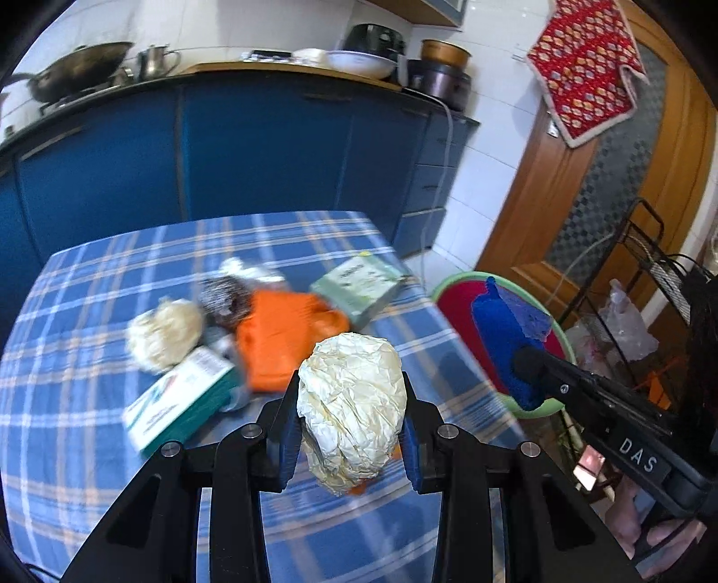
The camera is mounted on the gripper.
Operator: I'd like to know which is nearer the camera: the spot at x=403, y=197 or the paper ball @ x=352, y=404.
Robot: paper ball @ x=352, y=404
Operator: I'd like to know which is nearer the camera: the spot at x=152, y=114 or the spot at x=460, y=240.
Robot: spot at x=152, y=114
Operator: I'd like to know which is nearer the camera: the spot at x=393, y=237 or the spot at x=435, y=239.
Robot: spot at x=393, y=237
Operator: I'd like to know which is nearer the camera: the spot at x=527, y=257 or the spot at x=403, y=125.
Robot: spot at x=403, y=125
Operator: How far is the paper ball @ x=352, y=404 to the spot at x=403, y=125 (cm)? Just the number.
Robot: 96.2
